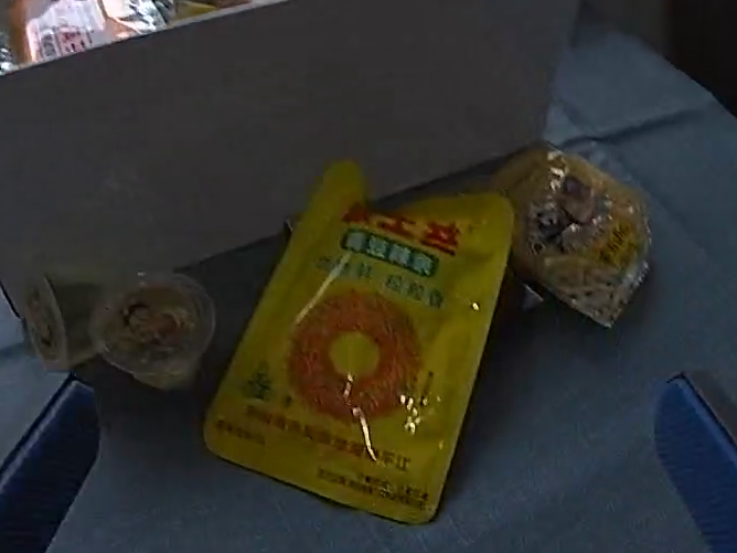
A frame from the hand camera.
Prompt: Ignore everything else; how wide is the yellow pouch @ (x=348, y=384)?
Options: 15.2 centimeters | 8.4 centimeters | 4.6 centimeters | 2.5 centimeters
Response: 8.4 centimeters

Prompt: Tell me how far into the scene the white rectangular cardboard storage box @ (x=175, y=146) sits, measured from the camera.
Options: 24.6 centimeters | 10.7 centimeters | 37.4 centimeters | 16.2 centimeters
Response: 24.6 centimeters

